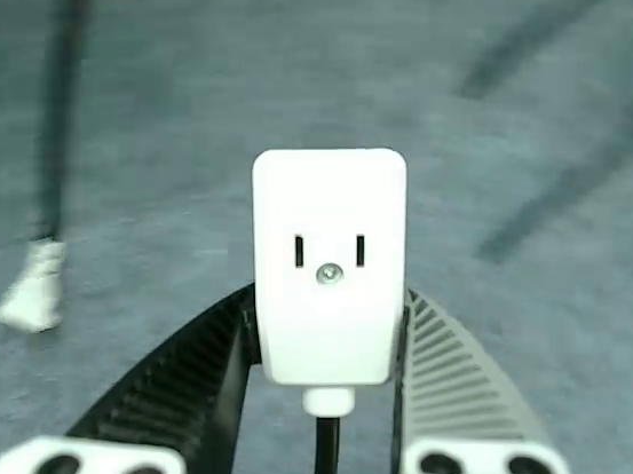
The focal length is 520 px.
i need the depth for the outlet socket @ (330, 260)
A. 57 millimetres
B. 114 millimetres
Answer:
B. 114 millimetres
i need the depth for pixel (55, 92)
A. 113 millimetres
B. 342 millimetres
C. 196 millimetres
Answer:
C. 196 millimetres
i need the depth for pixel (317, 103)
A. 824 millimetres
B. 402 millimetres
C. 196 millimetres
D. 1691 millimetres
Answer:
C. 196 millimetres
